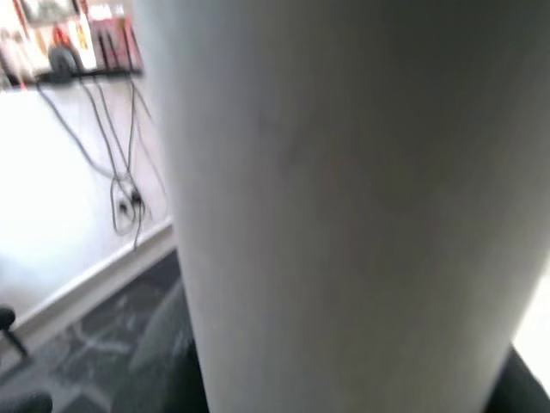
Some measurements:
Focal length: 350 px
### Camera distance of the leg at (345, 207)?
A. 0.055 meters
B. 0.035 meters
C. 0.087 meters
A

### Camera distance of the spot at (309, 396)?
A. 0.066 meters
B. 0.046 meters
A

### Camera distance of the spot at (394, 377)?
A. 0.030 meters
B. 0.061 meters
B

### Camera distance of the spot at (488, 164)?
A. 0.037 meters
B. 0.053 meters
B

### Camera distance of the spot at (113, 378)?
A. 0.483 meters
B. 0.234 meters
B

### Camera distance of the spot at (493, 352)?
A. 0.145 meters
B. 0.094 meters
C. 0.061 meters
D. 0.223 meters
C

